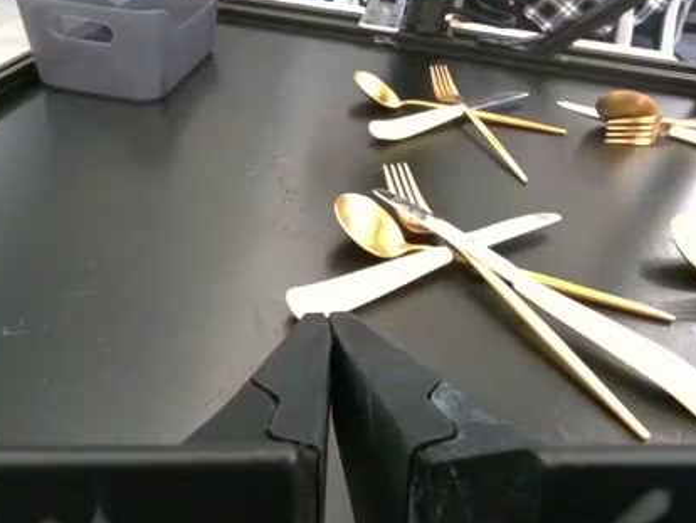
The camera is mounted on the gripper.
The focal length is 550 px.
- forward gripper travel left to the white-handled knife near (644, 355) (centimeters): 14.4
- the white-handled knife near (644, 355) L/R of the gripper: right
- forward gripper travel left to the gold spoon near (367, 222) (centimeters): 23.1
- lateral correction for the gold spoon near (367, 222): right
